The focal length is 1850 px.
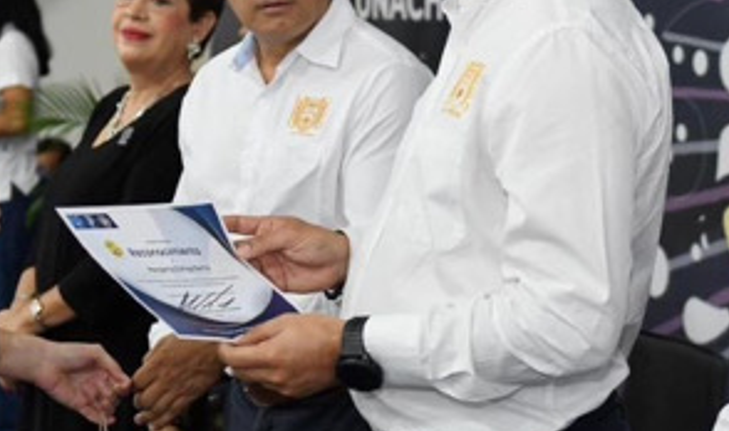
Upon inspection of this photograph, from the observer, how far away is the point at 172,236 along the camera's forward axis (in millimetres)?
2307

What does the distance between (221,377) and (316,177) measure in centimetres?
44

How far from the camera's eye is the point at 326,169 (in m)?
2.84

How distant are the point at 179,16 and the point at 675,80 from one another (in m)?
0.99

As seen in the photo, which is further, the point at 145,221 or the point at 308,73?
the point at 308,73

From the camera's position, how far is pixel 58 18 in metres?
8.65

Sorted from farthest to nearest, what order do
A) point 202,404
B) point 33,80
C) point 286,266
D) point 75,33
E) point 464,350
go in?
1. point 75,33
2. point 33,80
3. point 202,404
4. point 286,266
5. point 464,350

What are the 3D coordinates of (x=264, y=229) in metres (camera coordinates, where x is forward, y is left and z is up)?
(2.61, 0.14, -0.02)

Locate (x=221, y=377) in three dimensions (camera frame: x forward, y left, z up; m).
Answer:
(3.08, 0.24, -0.27)

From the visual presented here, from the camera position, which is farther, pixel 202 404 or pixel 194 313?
pixel 202 404

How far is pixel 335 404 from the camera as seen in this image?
270 cm

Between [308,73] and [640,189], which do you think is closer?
[640,189]

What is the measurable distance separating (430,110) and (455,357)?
31cm

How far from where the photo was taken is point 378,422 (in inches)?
87.1

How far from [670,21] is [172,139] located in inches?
40.0

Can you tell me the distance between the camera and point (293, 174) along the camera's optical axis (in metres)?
2.86

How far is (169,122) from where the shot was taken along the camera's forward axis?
11.6ft

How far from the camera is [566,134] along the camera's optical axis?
198 cm

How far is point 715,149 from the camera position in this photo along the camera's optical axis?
358cm

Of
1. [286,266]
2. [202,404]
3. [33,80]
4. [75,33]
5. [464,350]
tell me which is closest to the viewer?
[464,350]

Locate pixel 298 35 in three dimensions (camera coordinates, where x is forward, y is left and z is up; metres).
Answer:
(2.97, 0.11, 0.29)

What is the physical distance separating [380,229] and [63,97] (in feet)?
17.2

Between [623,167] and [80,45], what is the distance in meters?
6.92
